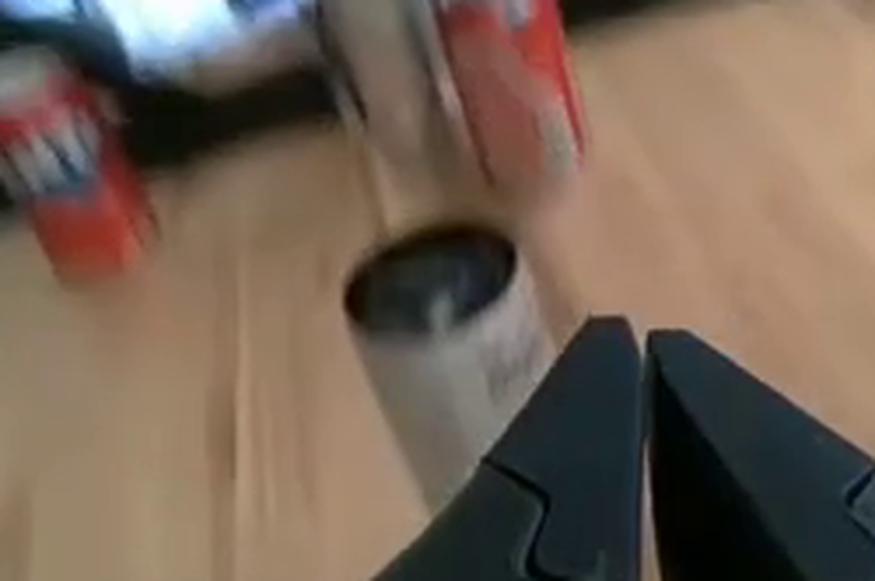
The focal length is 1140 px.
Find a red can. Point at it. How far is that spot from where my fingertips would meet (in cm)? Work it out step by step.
Where the fingertips would meet: at (668, 364), depth ≈ 10.9 cm
Red can: at (64, 169), depth ≈ 62.3 cm
Forward = object depth − fingertip depth = 62.3 − 10.9 = 51.4 cm
Right of the fingertips ≈ -28.3 cm
Down from the fingertips ≈ -2.0 cm
Distance = √(forward² + right² + down²) = √(51.4² + (-28.3)² + (-2.0)²) = 58.7 cm
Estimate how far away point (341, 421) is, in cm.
52.7
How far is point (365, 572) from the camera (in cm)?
45.2
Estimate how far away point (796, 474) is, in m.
0.074
